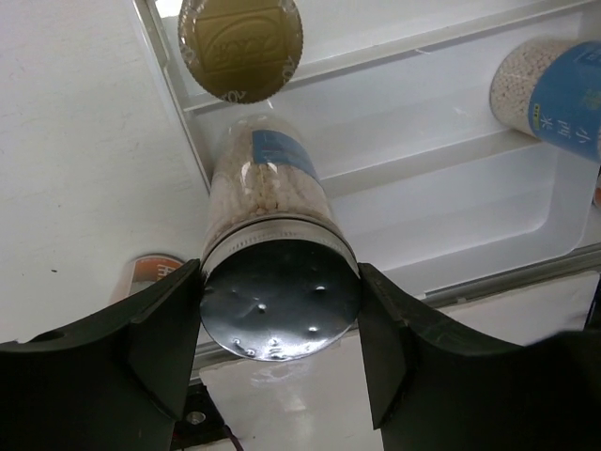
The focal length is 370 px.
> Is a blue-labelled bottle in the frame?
yes
